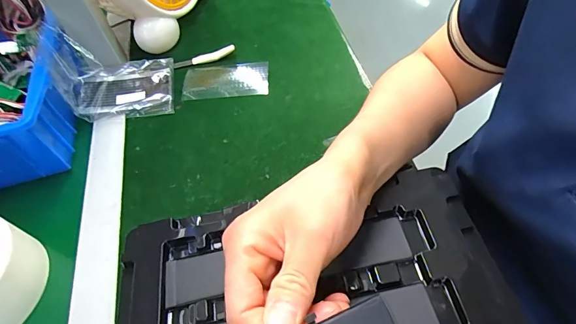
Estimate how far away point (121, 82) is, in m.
0.40
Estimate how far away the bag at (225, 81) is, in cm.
47.8
